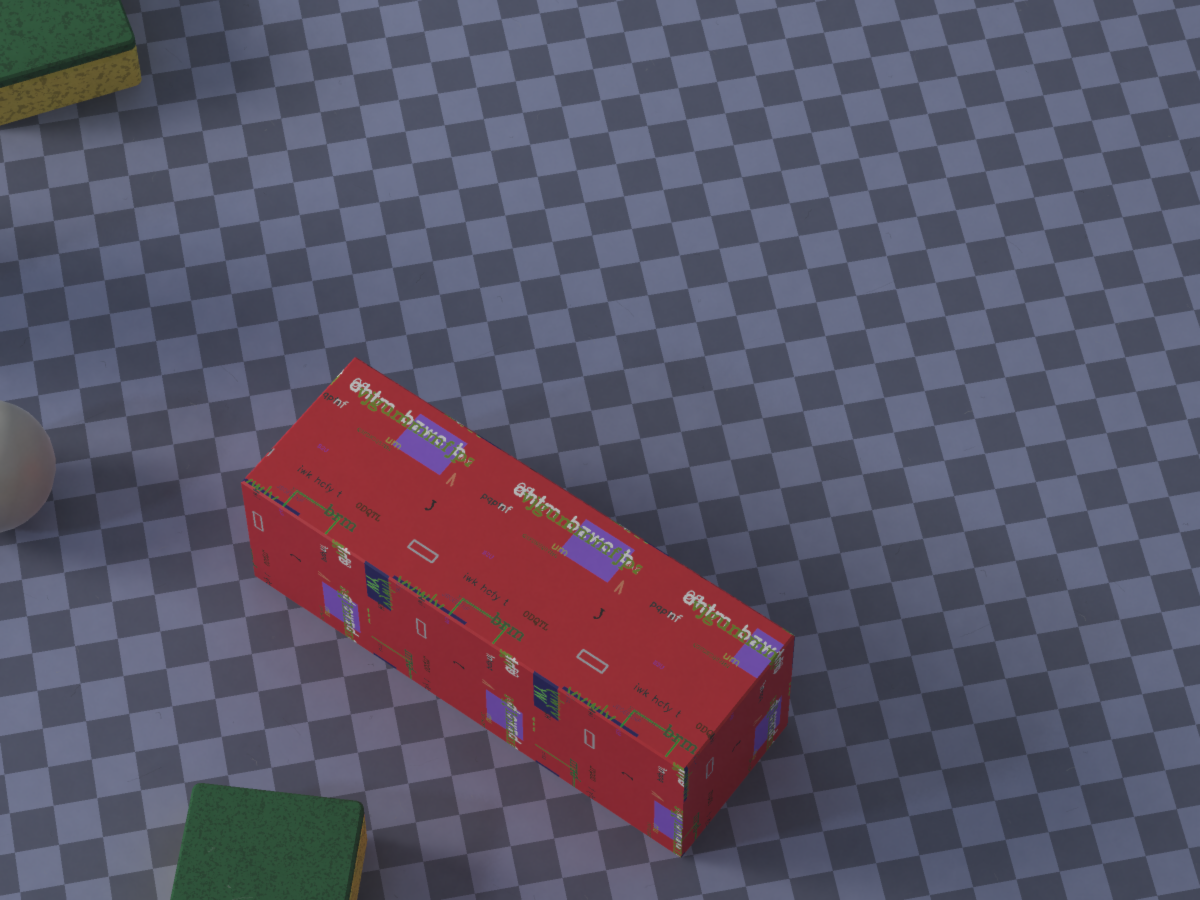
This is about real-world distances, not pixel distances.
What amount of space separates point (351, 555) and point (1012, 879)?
25.6cm

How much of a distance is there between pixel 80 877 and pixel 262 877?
7.3cm

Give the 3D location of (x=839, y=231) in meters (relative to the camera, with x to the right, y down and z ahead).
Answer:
(0.092, -0.084, 1.547)

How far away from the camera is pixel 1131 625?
1458mm

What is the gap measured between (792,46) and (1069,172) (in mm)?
122

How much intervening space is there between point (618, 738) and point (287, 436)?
164mm

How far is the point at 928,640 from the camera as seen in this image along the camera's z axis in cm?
145.5

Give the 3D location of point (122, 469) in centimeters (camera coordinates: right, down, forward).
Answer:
(-17.6, 0.7, 149.2)

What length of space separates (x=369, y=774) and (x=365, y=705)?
28 mm

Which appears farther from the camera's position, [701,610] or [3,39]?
[3,39]

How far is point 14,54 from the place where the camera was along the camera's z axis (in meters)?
1.554

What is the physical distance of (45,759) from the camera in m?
1.430

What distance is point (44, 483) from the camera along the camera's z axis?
4.776 ft

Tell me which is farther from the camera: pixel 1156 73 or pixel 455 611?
pixel 1156 73

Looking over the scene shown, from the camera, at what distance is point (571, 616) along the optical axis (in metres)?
1.383

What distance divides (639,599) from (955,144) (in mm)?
278

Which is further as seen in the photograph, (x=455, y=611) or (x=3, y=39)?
(x=3, y=39)

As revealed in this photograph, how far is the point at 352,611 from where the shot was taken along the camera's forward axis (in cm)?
143.4

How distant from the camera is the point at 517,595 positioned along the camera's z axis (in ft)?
4.551

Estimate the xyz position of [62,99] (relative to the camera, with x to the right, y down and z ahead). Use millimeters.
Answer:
(-209, -136, 1571)

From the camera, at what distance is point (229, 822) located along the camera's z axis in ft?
4.549
